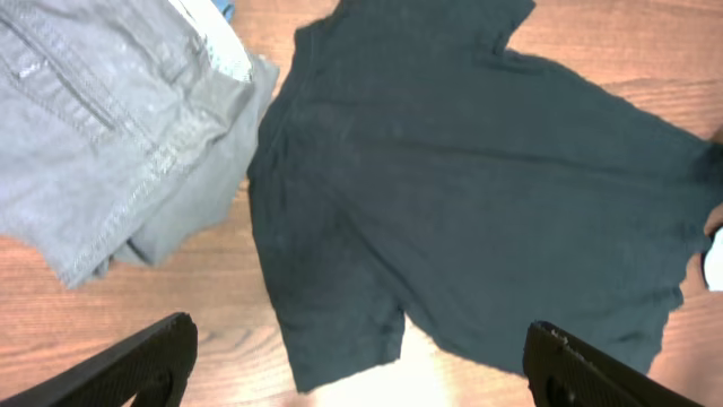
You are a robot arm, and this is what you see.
the grey garment at (121,109) distance from fingertips: 0.28 m.
forward gripper travel left to the black cloth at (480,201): 0.32 m.
the black cloth side relative to gripper (left/right): Right.
